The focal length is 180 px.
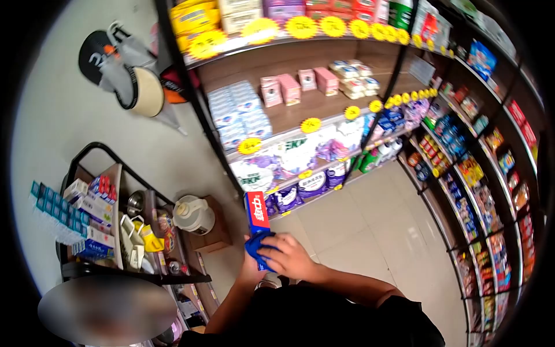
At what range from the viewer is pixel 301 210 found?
5.458 feet

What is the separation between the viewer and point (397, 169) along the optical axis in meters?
1.91

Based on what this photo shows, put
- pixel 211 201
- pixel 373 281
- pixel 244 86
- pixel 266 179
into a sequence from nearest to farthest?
1. pixel 373 281
2. pixel 244 86
3. pixel 266 179
4. pixel 211 201

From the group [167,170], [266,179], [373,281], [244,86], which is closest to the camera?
[373,281]

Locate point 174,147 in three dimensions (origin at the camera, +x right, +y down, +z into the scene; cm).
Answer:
(-72.0, -15.3, 102.7)

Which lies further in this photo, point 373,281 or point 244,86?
point 244,86

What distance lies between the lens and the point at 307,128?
73.7 cm

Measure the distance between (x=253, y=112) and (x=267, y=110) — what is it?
136mm

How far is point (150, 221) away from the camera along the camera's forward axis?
34.96 inches

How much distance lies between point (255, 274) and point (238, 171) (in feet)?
1.88

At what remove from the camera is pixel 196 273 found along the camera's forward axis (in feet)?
4.16

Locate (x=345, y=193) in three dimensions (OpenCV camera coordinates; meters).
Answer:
(0.654, 0.229, 1.717)

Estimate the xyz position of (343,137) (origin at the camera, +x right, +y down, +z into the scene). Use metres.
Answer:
(0.372, -0.199, 1.012)

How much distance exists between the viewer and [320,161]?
1134mm

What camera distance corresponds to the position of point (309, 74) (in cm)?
81.7

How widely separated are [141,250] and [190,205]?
1.759ft

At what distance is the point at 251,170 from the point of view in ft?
2.85

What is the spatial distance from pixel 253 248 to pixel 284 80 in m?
0.73

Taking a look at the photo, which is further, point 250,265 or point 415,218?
point 415,218

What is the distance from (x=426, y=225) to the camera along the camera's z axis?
1638 millimetres

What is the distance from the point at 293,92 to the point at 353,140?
521 mm

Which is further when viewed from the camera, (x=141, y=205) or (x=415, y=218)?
(x=415, y=218)

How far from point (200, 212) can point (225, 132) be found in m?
0.77
